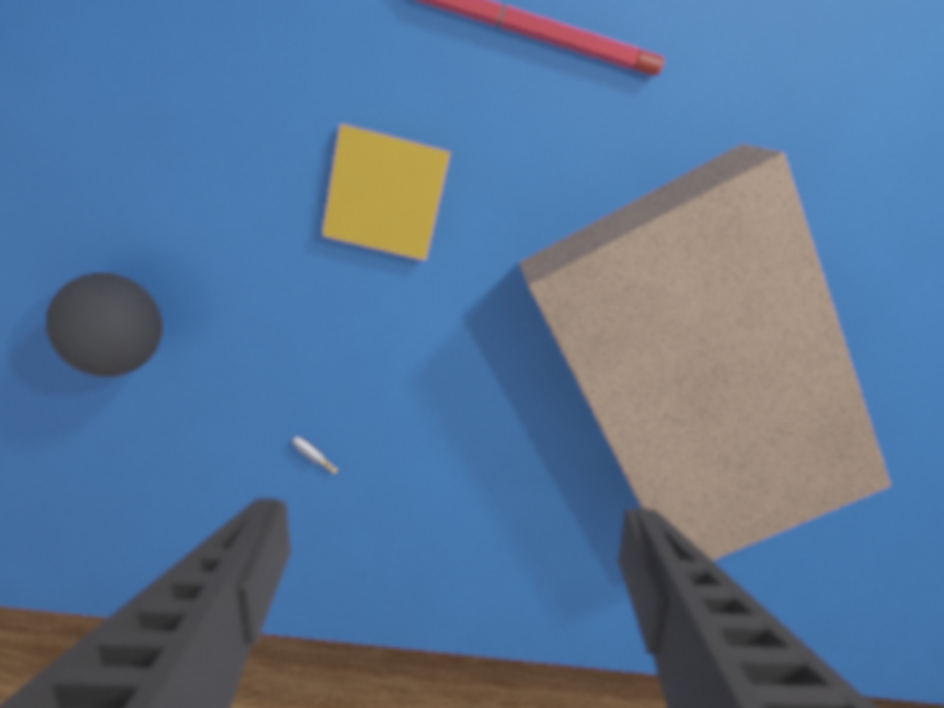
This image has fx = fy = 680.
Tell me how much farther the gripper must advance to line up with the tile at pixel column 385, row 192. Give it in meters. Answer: 0.262
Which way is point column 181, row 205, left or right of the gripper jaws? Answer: left
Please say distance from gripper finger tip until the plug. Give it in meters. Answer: 0.308
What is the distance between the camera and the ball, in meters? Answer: 0.345
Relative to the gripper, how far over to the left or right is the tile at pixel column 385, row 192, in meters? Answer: left 0.041
